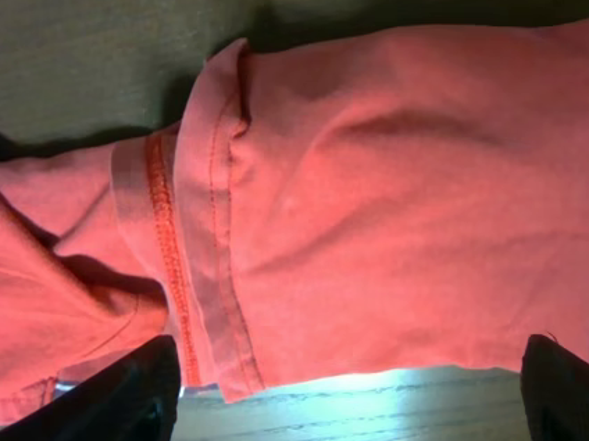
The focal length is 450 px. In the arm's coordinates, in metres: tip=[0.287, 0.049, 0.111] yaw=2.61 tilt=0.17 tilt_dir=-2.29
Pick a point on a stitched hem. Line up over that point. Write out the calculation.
Stitched hem: pixel (179, 260)
Where the gripper would land: (342, 236)
Offset right in the picture ≈ -0.066 m
Offset up in the picture ≈ -0.011 m
Picture right, in the arm's axes = (cos(yaw), sin(yaw)) = (cos(2.61), sin(2.61)) = (-0.862, 0.507)
Picture up, in the arm's axes = (-sin(yaw), cos(yaw)) = (-0.507, -0.862)
Move = offset right × picture right + offset up × picture up = -0.066 × (-0.862, 0.507) + (-0.011) × (-0.507, -0.862) = (0.062, -0.024) m
New position = tip + move = (0.287, 0.049) + (0.062, -0.024) = (0.349, 0.025) m
Length of the move = √(0.062² + (-0.024)²) = 0.066 m
Lined up before the move (within 0.02 m)? 0.066 ≥ 0.02, so no
